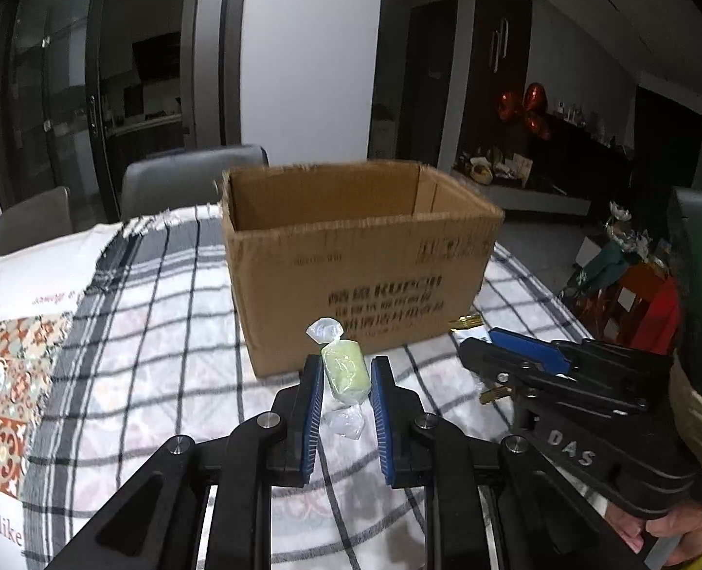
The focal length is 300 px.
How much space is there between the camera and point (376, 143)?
3.241m

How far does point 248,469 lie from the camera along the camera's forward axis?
0.060m

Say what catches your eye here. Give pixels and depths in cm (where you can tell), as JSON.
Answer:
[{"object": "patterned cloth", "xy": [5, 347]}, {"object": "open cardboard box", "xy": [360, 260], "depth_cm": 21.0}, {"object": "checked tablecloth", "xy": [156, 347], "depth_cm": 27.2}, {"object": "clear twist wrapper", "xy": [344, 378]}]

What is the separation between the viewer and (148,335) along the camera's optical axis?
0.932 feet

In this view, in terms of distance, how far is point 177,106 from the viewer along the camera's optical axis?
2.509 meters

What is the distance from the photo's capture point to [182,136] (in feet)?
8.110

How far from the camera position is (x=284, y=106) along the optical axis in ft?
3.648

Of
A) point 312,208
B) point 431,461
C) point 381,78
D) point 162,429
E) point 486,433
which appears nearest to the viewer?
point 431,461

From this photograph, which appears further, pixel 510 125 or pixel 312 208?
pixel 510 125

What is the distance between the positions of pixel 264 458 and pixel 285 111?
135.7 cm

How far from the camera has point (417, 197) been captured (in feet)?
1.191

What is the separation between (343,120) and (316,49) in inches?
14.57

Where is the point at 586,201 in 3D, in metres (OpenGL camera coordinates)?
(2.697, 0.963, -2.540)

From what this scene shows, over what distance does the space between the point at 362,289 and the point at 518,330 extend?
23.8 centimetres

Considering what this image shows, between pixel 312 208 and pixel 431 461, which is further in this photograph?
pixel 312 208

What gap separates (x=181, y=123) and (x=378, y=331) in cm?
324.9

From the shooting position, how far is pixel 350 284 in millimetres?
221

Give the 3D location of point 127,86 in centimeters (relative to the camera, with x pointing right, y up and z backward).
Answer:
(-256.7, 232.0, -213.6)
